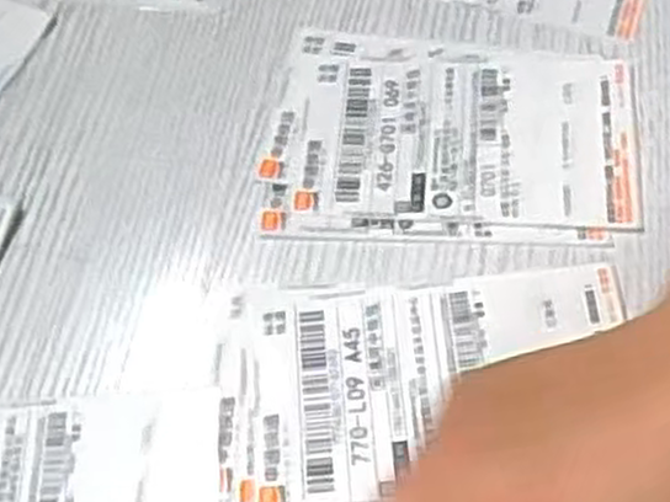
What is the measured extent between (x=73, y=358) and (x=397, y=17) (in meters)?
0.188

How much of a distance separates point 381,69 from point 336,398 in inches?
5.40

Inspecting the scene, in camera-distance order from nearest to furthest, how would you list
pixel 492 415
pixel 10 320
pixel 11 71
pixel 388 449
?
pixel 492 415 < pixel 388 449 < pixel 10 320 < pixel 11 71

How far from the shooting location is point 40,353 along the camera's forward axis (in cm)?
35.9

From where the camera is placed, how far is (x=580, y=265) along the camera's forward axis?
1.159 ft

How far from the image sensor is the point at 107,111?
402 millimetres

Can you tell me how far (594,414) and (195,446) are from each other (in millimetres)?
151

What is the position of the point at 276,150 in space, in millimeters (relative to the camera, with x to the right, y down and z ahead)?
(-23, -40, 386)

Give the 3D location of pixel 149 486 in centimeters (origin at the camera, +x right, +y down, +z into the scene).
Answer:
(-6.0, 7.6, 33.5)

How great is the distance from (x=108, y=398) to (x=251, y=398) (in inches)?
1.95

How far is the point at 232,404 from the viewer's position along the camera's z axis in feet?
1.130

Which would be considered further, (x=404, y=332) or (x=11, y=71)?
(x=11, y=71)

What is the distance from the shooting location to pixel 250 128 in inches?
15.46

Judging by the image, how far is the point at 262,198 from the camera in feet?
1.235

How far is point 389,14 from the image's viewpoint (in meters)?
0.410

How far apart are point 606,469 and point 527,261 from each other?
137mm

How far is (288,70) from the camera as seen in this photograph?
1.319 ft

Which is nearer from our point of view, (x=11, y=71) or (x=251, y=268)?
(x=251, y=268)

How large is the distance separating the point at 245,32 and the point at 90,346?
0.473ft

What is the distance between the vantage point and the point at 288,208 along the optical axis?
1.227 feet

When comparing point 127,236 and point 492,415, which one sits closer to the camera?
point 492,415

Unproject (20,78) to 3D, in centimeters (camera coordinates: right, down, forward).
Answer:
(-13.1, -7.2, 41.1)

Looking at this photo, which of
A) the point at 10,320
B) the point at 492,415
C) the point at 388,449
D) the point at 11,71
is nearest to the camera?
the point at 492,415
